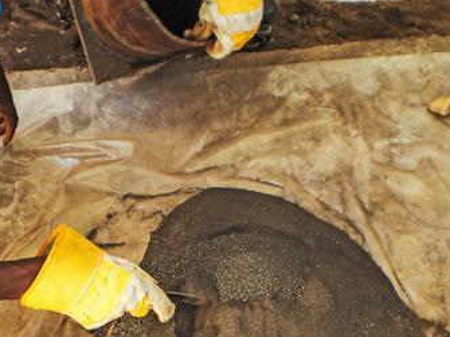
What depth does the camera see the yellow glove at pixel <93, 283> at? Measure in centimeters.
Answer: Somewhere near 140.4 centimeters.
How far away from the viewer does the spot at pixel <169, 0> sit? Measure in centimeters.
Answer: That's 188.7 centimeters.
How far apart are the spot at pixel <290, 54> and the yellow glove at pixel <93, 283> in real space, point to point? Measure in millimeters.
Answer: The distance is about 790 millimeters.
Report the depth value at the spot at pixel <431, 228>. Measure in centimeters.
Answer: It's roughly 171.3 centimeters from the lens.
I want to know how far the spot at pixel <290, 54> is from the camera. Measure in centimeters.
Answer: The camera is 194.3 centimeters from the spot at pixel <290, 54>.
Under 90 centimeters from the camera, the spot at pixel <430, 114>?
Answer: No.
